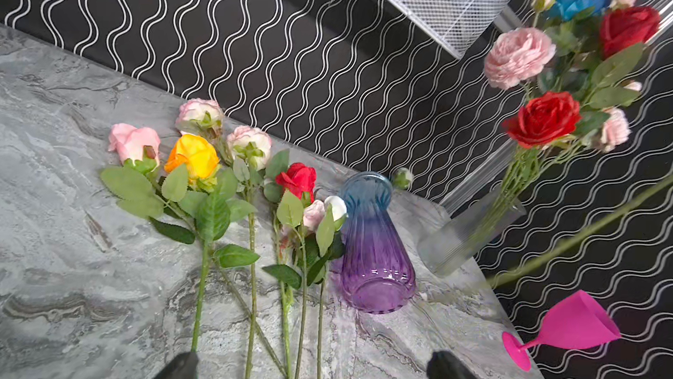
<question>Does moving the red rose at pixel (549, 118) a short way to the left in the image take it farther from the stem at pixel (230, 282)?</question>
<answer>no</answer>
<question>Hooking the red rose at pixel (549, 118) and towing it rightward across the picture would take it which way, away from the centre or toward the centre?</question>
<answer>away from the centre</answer>
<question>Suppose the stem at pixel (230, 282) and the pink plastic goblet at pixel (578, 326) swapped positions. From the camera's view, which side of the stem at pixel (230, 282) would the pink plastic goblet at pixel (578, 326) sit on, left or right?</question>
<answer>left</answer>
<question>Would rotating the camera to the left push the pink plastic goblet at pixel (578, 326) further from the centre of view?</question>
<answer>yes</answer>
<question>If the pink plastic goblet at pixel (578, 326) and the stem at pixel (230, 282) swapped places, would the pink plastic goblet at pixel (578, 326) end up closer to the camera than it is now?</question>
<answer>yes</answer>
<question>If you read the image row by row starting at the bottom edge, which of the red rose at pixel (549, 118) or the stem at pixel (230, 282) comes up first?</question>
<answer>the stem</answer>
